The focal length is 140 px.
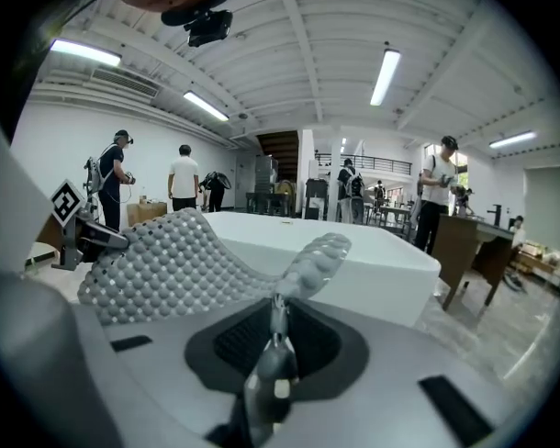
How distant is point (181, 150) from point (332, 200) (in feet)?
10.030

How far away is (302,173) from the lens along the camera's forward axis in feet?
11.536

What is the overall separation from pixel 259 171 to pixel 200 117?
205.6 cm

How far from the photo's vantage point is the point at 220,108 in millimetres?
2412

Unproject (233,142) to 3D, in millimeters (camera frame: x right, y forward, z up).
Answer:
(-1423, 3831, 2504)

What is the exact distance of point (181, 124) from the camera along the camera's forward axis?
230.9cm

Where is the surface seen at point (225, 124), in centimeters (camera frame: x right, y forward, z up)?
(-142.1, 306.2, 260.4)

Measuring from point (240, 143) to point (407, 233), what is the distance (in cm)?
507.1

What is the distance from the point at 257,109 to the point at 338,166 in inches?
87.72

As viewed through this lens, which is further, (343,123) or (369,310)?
(343,123)

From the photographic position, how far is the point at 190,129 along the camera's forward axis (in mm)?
2689

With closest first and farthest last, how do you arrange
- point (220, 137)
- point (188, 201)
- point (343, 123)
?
1. point (188, 201)
2. point (343, 123)
3. point (220, 137)

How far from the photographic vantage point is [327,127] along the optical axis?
276.3 centimetres

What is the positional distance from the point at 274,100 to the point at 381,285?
3352 millimetres

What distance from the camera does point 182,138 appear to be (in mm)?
2741

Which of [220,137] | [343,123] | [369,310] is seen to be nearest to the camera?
[369,310]

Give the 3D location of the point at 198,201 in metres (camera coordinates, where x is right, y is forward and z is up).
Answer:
(-2.253, 3.527, 0.636)

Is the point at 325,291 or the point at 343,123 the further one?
the point at 343,123

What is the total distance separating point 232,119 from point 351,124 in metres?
2.787

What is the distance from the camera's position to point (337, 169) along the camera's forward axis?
9.279 ft

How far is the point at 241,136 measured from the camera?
3.401 metres

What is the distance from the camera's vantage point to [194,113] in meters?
2.420

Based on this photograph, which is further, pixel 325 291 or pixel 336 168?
pixel 336 168
